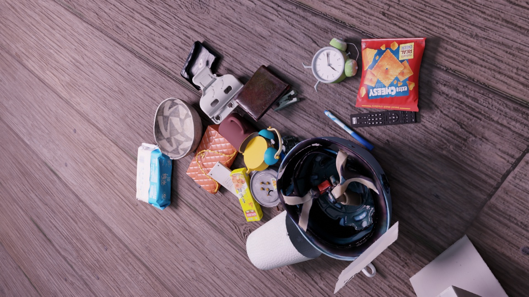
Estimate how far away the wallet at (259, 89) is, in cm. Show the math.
Edges: (276, 76), (244, 111)
Real size ≈ 11.9 cm
Size in pixels = √((276 - 244)² + (111 - 76)²) = 47 px
Focal length ≈ 380 px
Depth = focal length · real size / size in pixels = 380 · 11.9 / 47 = 96.2 cm
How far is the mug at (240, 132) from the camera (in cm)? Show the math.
Edges: (223, 119), (249, 141)
Real size ≈ 8.7 cm
Size in pixels = √((249 - 223)² + (141 - 119)²) = 34 px
Depth = focal length · real size / size in pixels = 380 · 8.7 / 34 = 97.2 cm
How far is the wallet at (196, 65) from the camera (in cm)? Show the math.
Edges: (210, 48), (187, 81)
Real size ≈ 11.3 cm
Size in pixels = √((210 - 187)² + (81 - 48)²) = 40 px
Depth = focal length · real size / size in pixels = 380 · 11.3 / 40 = 107.3 cm
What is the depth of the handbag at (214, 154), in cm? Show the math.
Edges: (218, 125), (191, 177)
Real size ≈ 16.8 cm
Size in pixels = √((218 - 191)² + (177 - 125)²) = 59 px
Depth = focal length · real size / size in pixels = 380 · 16.8 / 59 = 108.2 cm
